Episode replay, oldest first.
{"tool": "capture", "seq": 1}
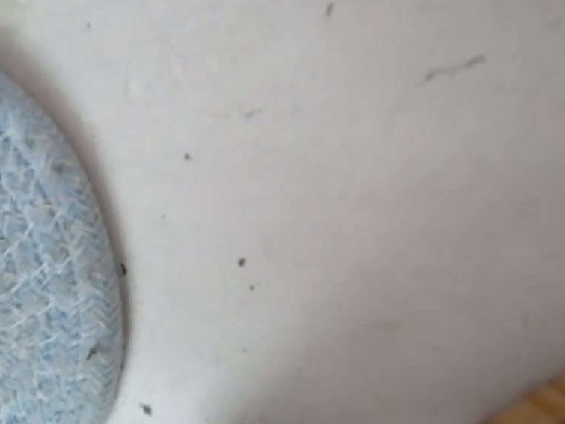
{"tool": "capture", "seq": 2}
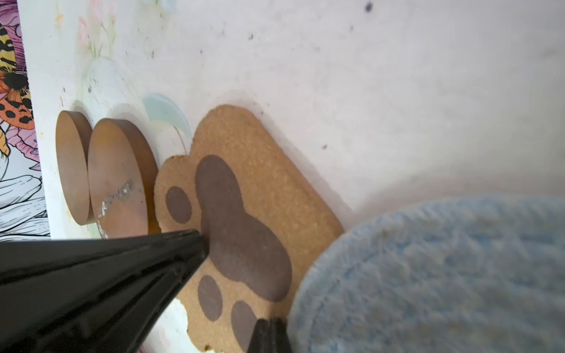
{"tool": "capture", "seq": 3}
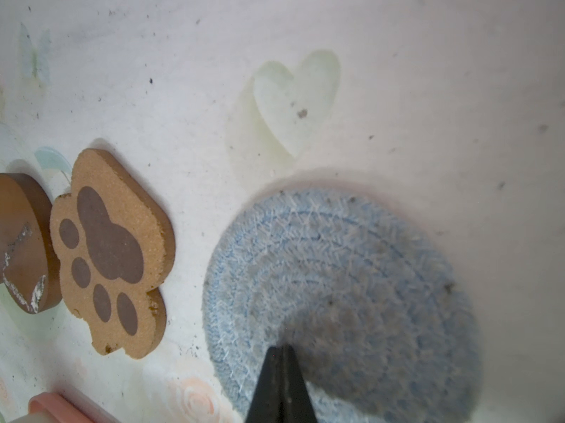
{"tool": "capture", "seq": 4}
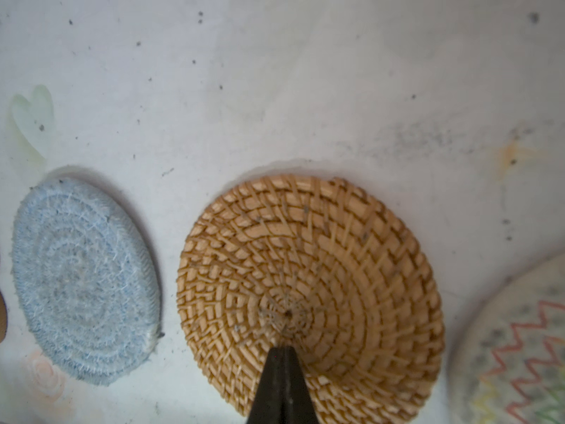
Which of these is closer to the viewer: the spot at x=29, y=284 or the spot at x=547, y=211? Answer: the spot at x=547, y=211
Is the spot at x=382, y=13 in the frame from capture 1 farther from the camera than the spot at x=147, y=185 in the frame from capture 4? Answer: no
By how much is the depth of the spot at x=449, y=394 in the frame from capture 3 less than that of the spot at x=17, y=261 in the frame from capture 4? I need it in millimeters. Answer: 67 millimeters
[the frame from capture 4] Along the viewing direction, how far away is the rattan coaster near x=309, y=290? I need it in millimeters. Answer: around 87 millimeters
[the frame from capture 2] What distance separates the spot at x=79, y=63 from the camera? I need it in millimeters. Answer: around 210 millimeters
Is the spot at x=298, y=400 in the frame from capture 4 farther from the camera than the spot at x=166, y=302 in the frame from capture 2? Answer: no
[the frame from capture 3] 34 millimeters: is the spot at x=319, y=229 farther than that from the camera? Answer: yes
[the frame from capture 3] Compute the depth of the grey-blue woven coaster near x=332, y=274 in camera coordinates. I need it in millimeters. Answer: around 83 millimeters
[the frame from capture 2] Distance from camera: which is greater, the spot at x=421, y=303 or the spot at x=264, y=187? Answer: the spot at x=264, y=187
